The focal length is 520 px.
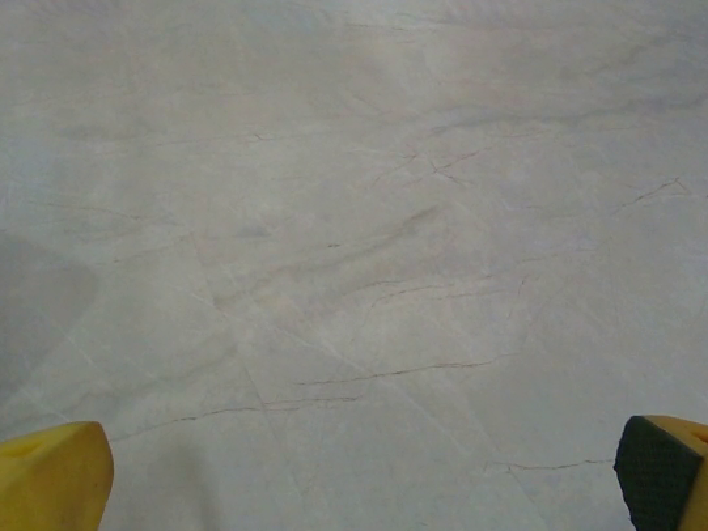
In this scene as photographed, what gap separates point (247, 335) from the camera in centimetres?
18.2

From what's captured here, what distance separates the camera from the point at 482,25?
29.4 cm

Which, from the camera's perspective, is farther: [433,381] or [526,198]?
[526,198]

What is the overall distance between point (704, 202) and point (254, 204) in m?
0.184

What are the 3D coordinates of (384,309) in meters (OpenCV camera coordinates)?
(0.011, 0.016, 0.184)

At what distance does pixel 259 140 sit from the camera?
246 mm

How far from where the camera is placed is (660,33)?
27.5 centimetres

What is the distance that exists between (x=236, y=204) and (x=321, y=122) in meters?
0.063

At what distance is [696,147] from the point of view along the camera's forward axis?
221mm

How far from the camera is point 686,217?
198 millimetres

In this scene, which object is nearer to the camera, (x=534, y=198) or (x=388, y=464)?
(x=388, y=464)

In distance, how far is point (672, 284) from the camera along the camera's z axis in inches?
7.11

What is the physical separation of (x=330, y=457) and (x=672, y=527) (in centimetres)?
9.5

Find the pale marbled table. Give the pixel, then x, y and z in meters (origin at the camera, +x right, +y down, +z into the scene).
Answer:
[377,202], at (0.010, -0.027, 0.216)

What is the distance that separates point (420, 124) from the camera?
244mm

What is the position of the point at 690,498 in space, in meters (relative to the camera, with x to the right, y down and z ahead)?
(0.050, 0.034, 0.076)

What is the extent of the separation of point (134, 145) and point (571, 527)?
24.0 cm

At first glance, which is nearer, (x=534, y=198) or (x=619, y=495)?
(x=619, y=495)
